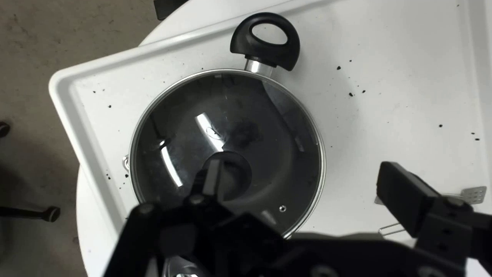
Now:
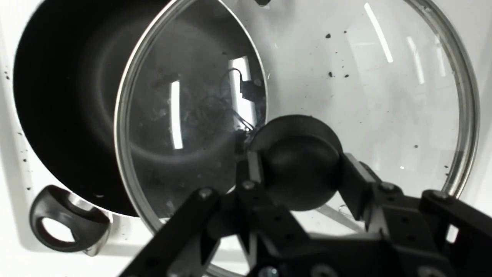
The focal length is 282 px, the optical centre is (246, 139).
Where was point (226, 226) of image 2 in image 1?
on the gripper
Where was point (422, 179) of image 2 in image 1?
[458, 150]
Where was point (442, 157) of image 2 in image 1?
[467, 127]
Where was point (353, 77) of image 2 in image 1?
[372, 91]
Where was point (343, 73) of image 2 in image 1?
[363, 91]
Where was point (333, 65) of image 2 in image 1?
[353, 88]
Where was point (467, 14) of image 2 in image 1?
[441, 17]
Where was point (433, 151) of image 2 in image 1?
[458, 125]
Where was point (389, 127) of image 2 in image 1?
[414, 118]
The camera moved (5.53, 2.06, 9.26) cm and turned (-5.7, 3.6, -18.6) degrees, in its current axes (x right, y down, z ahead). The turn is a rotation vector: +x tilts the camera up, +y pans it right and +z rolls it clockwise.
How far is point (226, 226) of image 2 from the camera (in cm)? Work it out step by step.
In image 1: it moves with the camera, so can't triangulate
Estimated depth ≈ 11.6 cm
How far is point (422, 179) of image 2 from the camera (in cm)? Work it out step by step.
In image 1: (458, 150)
Lens distortion: small
With the camera's turn undone = (458, 150) rotated by (5.7, -3.6, 18.6) degrees = (421, 183)
Parallax in y = 183 - 179 = 4 px, too small to triangulate
Estimated depth ≈ 38.3 cm
